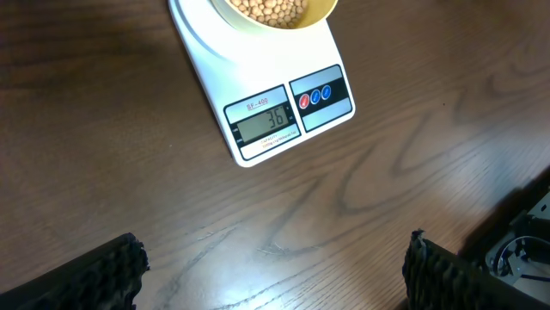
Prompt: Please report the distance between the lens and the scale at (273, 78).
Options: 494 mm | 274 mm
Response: 274 mm

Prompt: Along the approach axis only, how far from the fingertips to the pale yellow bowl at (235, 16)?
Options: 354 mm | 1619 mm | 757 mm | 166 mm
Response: 166 mm

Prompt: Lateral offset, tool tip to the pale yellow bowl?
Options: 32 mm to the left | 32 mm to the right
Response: 32 mm to the left

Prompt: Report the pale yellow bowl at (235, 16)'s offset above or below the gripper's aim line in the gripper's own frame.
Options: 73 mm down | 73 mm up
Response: 73 mm up

